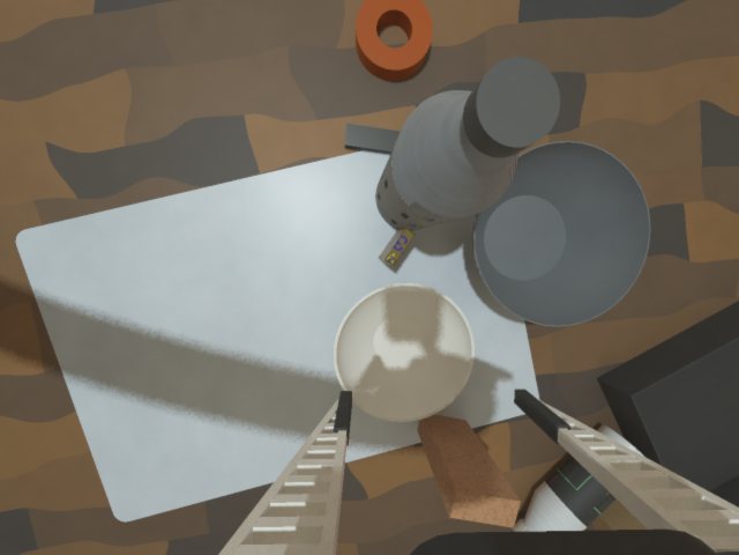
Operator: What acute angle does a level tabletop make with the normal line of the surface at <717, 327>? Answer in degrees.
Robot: About 0°.
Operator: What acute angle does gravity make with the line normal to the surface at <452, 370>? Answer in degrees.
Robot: About 50°.
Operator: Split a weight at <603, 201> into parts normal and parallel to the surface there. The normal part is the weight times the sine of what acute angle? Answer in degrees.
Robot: About 30°.
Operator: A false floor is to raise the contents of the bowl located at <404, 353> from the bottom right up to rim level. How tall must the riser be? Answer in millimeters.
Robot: About 37 mm.
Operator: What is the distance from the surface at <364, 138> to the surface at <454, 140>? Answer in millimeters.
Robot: About 181 mm.
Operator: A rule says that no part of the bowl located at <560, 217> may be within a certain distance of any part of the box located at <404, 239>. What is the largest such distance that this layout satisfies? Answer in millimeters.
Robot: About 47 mm.
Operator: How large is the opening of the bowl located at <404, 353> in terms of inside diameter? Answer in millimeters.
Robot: About 124 mm.
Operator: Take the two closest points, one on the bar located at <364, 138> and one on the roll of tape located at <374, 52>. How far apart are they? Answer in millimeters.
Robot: About 48 mm.
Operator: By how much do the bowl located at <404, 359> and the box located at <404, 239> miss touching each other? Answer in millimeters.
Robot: About 17 mm.
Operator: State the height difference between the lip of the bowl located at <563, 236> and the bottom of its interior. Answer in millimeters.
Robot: About 57 mm.
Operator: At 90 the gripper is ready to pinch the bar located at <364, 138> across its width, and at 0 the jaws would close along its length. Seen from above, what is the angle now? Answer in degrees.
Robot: About 7°.
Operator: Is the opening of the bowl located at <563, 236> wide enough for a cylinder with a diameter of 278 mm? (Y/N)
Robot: N.
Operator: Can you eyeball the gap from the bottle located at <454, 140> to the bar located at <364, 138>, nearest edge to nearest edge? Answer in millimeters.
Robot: About 5 mm.
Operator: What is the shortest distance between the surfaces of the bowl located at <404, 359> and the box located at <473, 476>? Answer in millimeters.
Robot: About 16 mm.
